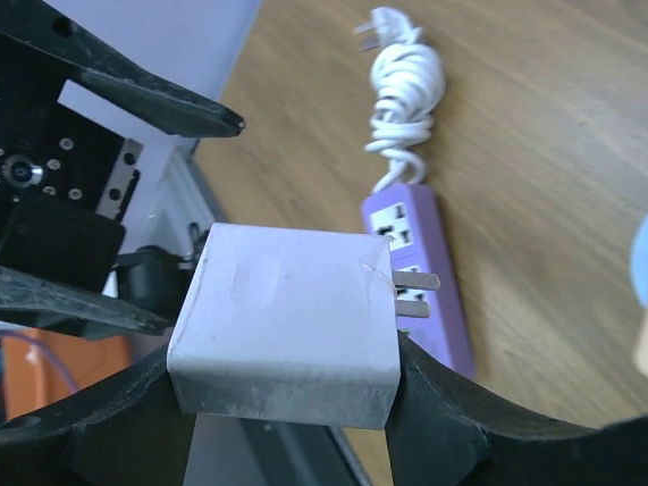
> The plug at <285, 334> width?
55 millimeters.
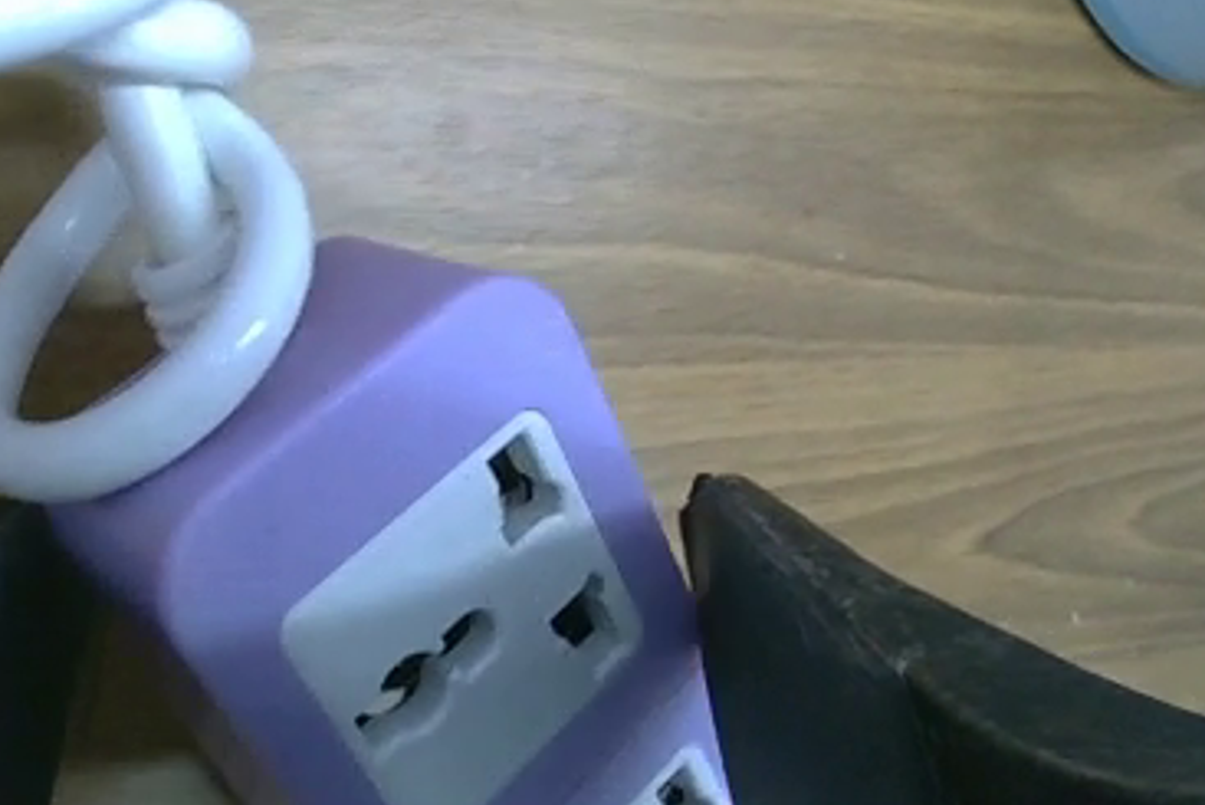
> The purple power strip at <415, 359> width?
49 millimeters.
